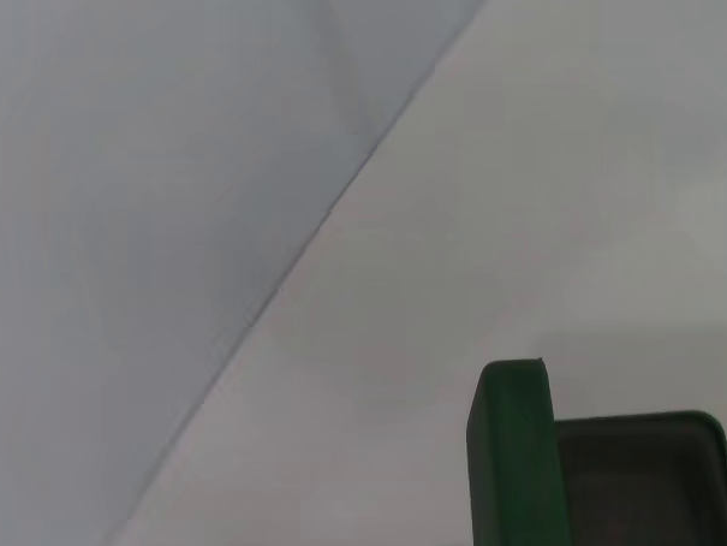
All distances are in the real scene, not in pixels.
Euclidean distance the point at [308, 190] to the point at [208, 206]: 9.1 cm
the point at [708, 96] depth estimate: 47.5 cm
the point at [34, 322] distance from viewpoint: 36.3 cm
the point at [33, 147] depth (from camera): 33.4 cm
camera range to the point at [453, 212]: 49.8 cm
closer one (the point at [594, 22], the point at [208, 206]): the point at [208, 206]
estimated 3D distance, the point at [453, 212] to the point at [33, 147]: 26.8 cm
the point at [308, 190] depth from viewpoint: 50.0 cm
